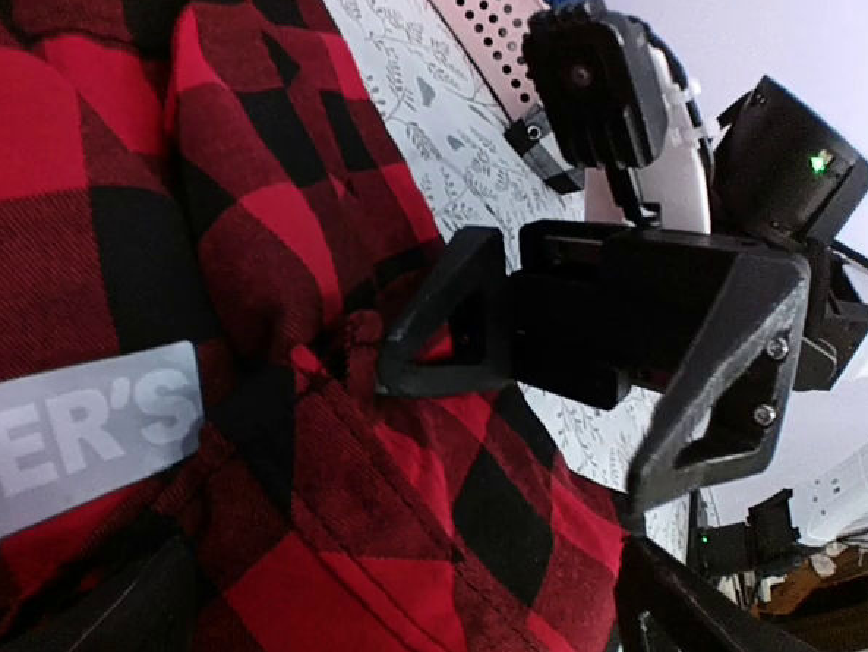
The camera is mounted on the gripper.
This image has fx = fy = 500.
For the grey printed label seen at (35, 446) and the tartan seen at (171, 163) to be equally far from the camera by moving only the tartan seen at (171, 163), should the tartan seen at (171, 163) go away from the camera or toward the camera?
Toward the camera.

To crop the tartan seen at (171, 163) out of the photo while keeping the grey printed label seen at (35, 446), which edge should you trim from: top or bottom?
Top.

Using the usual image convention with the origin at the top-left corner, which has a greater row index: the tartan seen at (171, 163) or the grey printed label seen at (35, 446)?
The grey printed label.

